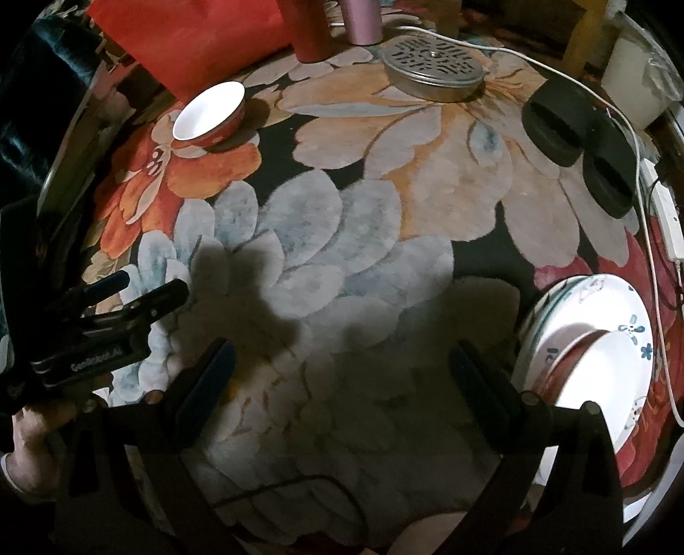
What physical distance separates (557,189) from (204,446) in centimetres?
47.6

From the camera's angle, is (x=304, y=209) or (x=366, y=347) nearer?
(x=366, y=347)

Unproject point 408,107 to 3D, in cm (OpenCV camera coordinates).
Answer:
(8.4, -19.6, 26.1)

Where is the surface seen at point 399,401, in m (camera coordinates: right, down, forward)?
(0.050, 0.107, 0.192)

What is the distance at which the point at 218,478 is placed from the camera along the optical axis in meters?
0.192

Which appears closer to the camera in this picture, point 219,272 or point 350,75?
point 219,272

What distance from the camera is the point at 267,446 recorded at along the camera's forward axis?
197 millimetres

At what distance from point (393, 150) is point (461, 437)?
282mm

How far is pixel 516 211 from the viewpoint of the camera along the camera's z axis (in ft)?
0.698

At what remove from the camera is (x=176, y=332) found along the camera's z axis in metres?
0.239

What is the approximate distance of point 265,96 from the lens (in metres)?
0.305

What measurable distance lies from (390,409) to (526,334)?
12.4 cm

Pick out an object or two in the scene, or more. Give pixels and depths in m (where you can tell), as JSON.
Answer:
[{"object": "power strip", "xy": [667, 222]}, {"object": "round metal grate", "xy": [432, 68], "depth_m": 0.230}, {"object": "white cable", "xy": [638, 164]}]

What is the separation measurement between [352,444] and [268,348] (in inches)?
4.44

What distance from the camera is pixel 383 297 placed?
21.5 centimetres

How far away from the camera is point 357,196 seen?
0.792 feet

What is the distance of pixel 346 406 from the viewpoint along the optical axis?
0.198 meters

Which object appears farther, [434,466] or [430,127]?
[430,127]
